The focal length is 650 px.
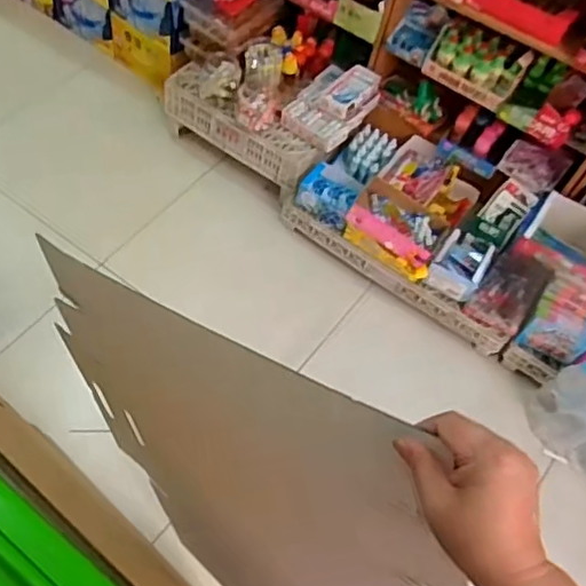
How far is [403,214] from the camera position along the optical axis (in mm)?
1716

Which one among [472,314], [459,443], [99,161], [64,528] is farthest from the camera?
[99,161]

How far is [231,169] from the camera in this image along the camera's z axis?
6.391 ft

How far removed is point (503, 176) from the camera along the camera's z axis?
5.856 ft

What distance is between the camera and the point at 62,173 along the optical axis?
1.935m

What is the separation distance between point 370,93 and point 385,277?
1.641ft

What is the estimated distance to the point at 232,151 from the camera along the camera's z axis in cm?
185.0

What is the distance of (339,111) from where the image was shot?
176.5 centimetres

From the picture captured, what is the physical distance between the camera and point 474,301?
1673 millimetres

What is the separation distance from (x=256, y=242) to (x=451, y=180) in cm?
56.2

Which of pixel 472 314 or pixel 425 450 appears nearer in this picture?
pixel 425 450

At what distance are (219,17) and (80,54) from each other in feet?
1.767

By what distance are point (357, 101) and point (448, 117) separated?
237mm

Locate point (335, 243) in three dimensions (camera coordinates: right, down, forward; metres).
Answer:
(0.100, -0.128, 1.778)

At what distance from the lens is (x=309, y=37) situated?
6.179ft

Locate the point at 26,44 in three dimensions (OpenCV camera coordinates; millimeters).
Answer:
(-872, -804, 2055)

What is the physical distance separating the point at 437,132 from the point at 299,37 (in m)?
0.465

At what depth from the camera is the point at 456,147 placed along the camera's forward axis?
5.982 feet

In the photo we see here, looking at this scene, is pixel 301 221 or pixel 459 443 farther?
pixel 301 221

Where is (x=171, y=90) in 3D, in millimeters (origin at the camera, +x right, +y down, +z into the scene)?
(-371, -587, 1909)

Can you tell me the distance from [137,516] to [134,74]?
134.1 cm

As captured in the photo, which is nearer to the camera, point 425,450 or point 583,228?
point 425,450

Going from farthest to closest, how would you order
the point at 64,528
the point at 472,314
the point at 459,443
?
the point at 472,314 → the point at 64,528 → the point at 459,443
